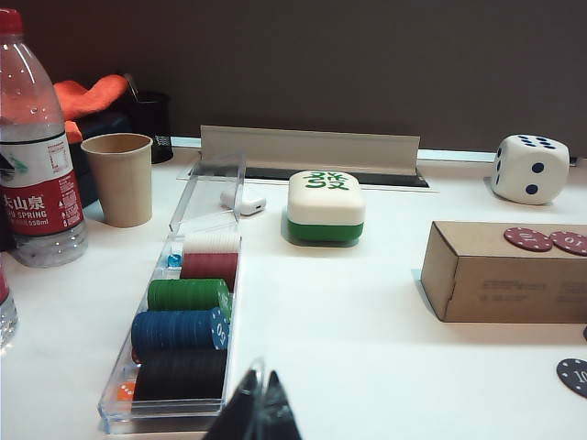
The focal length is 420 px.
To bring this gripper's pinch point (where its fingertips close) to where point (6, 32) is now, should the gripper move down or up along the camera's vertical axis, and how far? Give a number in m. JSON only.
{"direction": "up", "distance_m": 0.184}

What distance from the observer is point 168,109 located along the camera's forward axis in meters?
0.69

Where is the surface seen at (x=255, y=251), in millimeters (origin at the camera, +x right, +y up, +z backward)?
(-50, -33, -453)

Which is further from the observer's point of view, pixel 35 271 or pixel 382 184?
pixel 382 184

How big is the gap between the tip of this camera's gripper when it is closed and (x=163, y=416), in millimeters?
187

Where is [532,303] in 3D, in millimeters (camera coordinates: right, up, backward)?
(197, -71, -357)

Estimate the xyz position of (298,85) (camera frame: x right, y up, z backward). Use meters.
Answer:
(-0.005, 0.227, -0.697)

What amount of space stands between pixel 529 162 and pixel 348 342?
15.96 inches

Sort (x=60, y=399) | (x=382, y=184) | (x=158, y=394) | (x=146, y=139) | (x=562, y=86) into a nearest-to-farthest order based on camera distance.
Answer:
(x=158, y=394) → (x=60, y=399) → (x=146, y=139) → (x=382, y=184) → (x=562, y=86)

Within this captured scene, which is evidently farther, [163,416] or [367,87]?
[367,87]

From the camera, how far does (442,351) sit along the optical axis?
331 millimetres

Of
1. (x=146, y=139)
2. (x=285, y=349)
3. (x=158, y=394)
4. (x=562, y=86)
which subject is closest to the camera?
(x=158, y=394)

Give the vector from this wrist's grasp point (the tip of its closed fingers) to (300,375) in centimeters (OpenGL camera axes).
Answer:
(0.9, -7.5, -20.9)

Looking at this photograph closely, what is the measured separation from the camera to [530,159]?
0.57 meters

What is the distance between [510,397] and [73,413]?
11.56 inches

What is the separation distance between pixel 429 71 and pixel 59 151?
0.56m

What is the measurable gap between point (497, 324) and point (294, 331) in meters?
0.18

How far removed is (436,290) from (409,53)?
0.45 metres

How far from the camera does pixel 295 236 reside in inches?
18.23

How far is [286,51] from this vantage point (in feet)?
2.20

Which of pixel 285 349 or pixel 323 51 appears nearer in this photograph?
pixel 285 349

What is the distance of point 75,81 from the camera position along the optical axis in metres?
0.70

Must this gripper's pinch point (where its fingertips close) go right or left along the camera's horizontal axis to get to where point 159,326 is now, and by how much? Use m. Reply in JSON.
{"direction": "left", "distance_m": 0.088}

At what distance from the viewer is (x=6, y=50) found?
0.33 m

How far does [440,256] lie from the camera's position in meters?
0.37

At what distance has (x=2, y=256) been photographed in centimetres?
42.2

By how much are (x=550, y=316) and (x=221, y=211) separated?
0.37 meters
